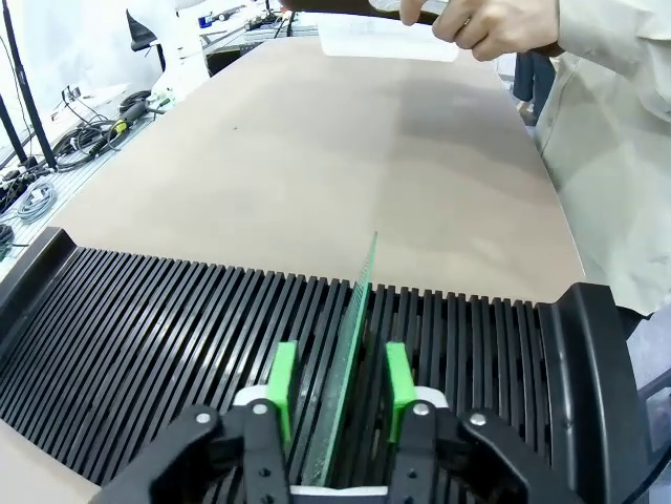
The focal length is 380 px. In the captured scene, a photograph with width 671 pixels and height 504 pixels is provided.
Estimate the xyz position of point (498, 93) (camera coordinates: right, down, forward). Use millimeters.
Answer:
(281, -287, 561)

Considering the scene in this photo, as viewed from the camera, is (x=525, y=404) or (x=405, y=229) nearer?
(x=525, y=404)

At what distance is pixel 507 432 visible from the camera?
9.6 centimetres

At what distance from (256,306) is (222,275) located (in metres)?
0.04

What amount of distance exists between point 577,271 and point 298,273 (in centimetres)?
23.7

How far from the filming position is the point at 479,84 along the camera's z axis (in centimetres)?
59.5

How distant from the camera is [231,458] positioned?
10.1cm

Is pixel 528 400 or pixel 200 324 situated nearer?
pixel 528 400

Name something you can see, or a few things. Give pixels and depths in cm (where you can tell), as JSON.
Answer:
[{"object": "bare table", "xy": [314, 156], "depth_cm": 42.3}, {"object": "upright PCB", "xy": [353, 334]}, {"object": "rack", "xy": [158, 326], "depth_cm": 24.0}]

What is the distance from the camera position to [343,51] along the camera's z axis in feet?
2.37

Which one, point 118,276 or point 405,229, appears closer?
point 118,276

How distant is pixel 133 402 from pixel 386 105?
496mm

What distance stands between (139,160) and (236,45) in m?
2.18

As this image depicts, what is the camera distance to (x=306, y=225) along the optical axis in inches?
13.23

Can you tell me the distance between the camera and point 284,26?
1686 mm

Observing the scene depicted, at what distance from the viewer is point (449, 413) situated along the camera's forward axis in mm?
111

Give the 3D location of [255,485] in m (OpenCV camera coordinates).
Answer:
(-0.019, 0.055, 0.079)

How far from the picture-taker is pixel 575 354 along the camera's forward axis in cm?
19.0
